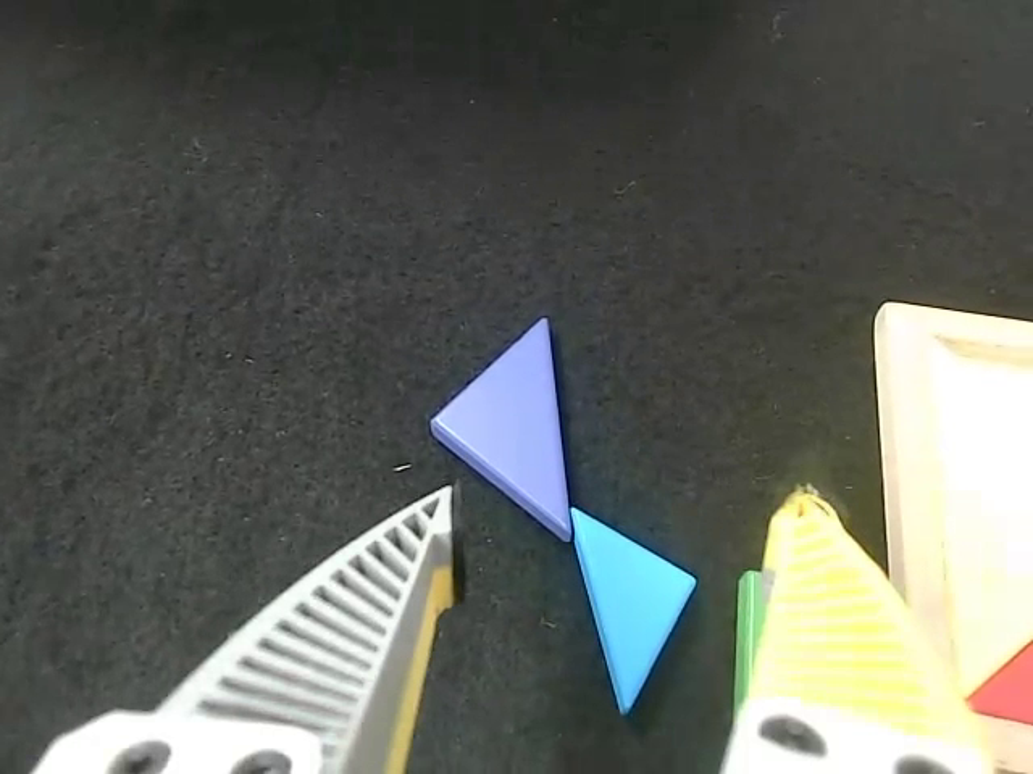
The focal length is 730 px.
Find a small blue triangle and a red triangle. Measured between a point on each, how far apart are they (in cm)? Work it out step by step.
Small blue triangle: at (639, 592), depth: about 17.3 cm
Red triangle: at (1006, 694), depth: about 15.8 cm
Gap across the image: about 7.9 cm
Depth gap = 17.3 - 15.8 = 1.5 cm
Total distance = sqrt(gap across the image^2 + depth gap^2) = sqrt(7.9^2 + 1.5^2) = 8.0 cm
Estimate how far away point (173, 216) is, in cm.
24.5
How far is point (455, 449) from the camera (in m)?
0.20
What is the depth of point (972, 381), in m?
0.20
